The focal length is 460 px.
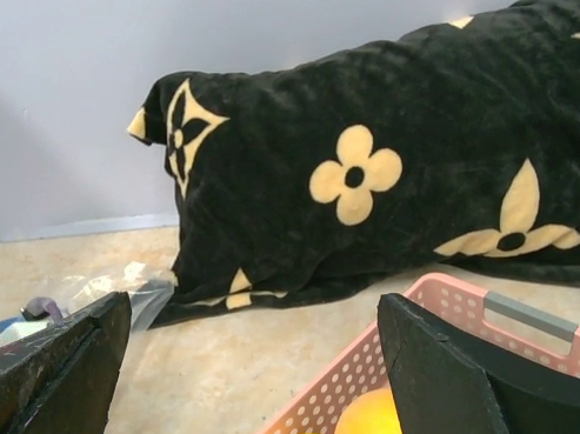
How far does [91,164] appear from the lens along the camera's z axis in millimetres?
872

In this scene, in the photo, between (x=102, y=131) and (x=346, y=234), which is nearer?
(x=346, y=234)

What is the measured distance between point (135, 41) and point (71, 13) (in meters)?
0.110

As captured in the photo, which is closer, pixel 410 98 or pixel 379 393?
pixel 379 393

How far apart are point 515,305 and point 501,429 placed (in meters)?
0.401

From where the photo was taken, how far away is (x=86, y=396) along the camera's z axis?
0.108m

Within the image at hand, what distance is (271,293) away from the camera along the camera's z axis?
62.2cm

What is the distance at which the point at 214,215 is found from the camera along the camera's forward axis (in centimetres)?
58.7

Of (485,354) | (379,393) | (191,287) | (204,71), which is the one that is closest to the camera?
(485,354)

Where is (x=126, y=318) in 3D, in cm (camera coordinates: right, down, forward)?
(-5.3, 3.3, 14.6)

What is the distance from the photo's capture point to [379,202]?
531 millimetres

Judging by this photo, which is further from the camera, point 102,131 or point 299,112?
point 102,131

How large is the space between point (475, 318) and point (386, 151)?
0.655ft

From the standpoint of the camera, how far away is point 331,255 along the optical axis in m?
0.572

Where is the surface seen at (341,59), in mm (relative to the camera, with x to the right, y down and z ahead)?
(65, -200, 597)

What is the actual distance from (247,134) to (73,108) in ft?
1.395

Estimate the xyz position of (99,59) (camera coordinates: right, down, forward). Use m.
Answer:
(-0.315, -0.261, 0.755)

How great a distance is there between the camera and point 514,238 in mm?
530

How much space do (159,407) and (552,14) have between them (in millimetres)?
622

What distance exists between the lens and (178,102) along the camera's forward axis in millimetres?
619

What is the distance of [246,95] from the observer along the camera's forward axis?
589mm

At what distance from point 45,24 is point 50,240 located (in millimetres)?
426

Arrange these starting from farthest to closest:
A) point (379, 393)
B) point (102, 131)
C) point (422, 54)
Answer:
point (102, 131) > point (422, 54) > point (379, 393)
